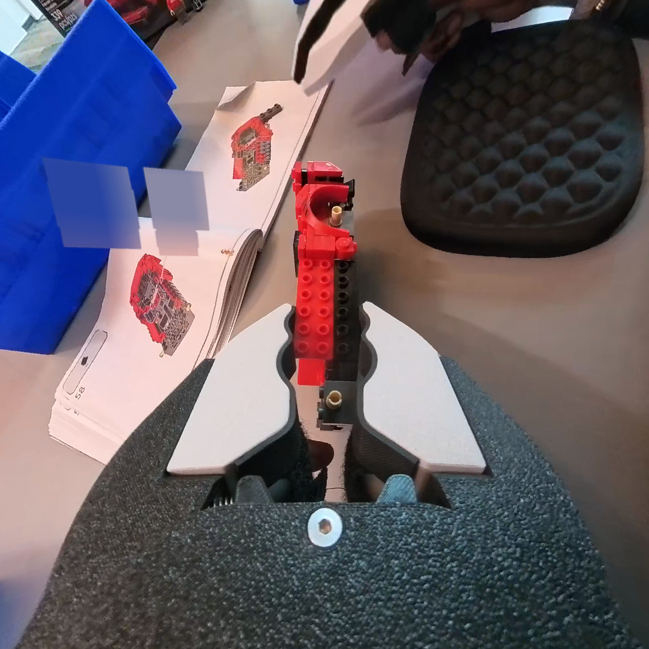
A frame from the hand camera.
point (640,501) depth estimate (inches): 4.7
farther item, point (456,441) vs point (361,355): point (361,355)
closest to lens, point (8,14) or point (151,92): point (151,92)
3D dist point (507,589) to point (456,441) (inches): 1.1
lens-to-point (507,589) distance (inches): 1.7
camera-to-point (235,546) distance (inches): 1.9
